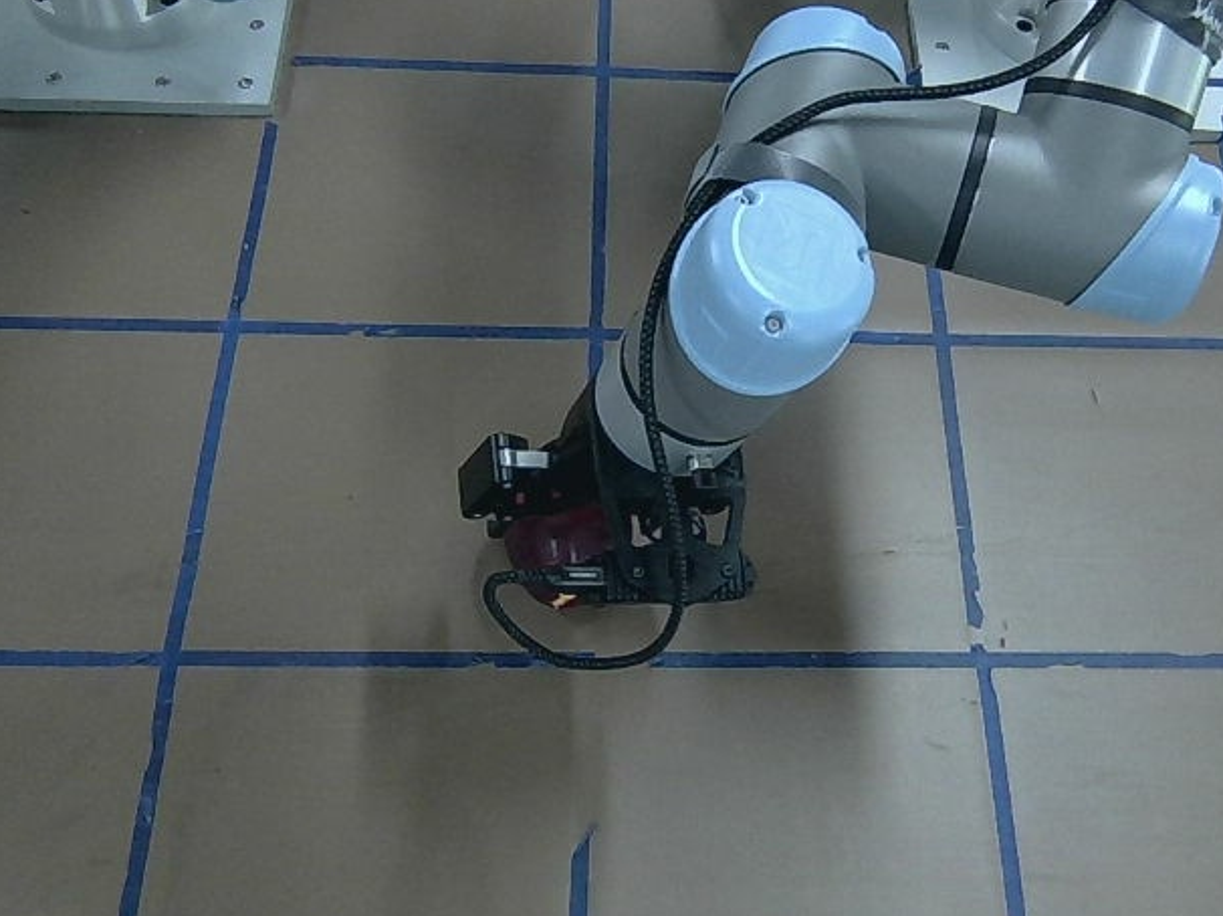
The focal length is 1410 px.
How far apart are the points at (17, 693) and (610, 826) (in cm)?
35.9
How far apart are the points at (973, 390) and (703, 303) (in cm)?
45.1
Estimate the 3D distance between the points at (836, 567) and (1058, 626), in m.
0.142
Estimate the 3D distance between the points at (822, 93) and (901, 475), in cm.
37.6
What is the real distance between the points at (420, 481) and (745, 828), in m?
0.305
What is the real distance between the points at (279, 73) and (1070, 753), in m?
0.752
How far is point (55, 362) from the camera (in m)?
0.942
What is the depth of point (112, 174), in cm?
102.4
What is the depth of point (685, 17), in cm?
112.8
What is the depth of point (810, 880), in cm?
79.5
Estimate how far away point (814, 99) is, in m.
0.606
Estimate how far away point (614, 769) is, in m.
0.820
